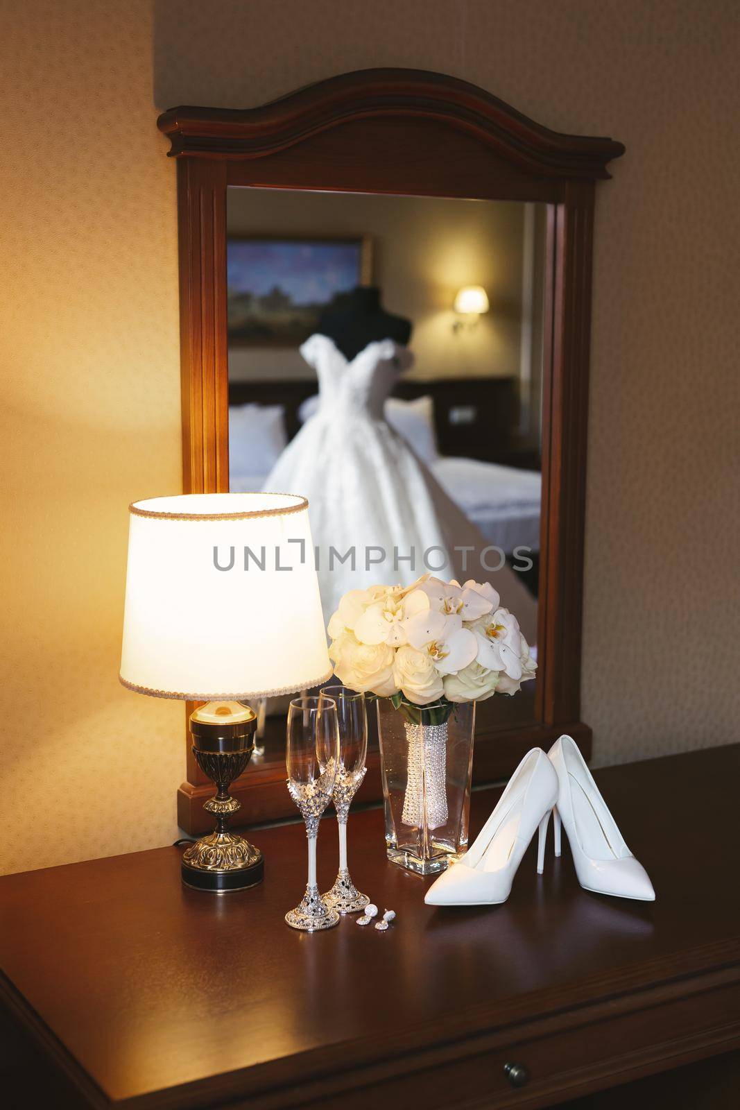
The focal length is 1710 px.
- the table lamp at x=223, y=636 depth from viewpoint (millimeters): 1818
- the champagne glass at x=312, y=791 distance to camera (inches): 71.6
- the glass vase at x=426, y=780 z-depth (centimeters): 195.0
